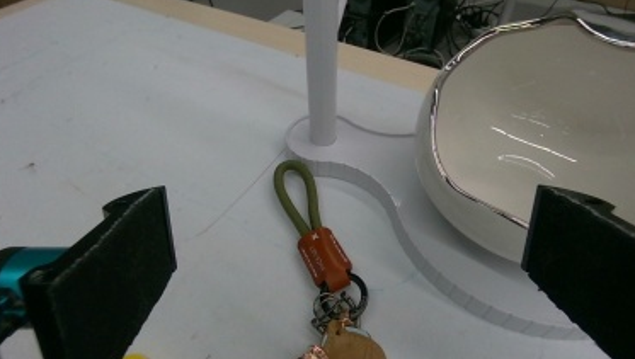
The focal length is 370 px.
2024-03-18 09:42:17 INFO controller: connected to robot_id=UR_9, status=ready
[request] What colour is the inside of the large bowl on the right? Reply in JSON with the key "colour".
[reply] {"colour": "cream"}
[request] Can you estimate how far the surface at (x=322, y=198) is from the surface at (x=67, y=142) (cm)? Answer in JSON.
[reply] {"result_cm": 22.4}
[request] Camera distance of the olive-loop keychain located at (x=317, y=244) (cm)? Answer in JSON.
[reply] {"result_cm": 22.3}
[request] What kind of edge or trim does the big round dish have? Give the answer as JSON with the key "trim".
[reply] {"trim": "shiny, silvery, wavy rim"}
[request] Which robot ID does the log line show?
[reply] UR_9
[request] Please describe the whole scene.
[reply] A keychain with an olive cord loop and a brown leather piece lies on a pale tabletop, next to a white stand with a curved base. A large glossy bowl rests on the right, and two dark gripper fingers reach in from the sides. Cables and dark equipment can be seen past the far edge of the table.
